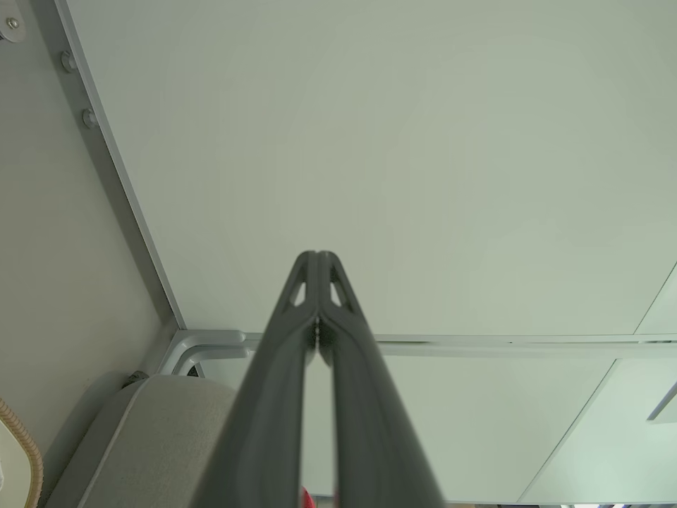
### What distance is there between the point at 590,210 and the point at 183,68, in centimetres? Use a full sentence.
The direct distance between the point at 590,210 and the point at 183,68 works out to 50.4 centimetres.

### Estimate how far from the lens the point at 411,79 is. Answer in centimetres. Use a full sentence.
Seen from the camera, the point at 411,79 lies at a depth of 35.9 centimetres.

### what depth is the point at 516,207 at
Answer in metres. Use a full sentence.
The distance from the camera to the point at 516,207 is 0.434 metres.

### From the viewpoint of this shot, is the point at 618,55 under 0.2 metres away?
nope

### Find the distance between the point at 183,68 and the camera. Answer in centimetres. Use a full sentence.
Relative to the camera, the point at 183,68 sits at a depth of 35.9 centimetres.

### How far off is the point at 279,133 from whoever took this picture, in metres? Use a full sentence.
The estimated depth of the point at 279,133 from the camera is 0.396 metres.

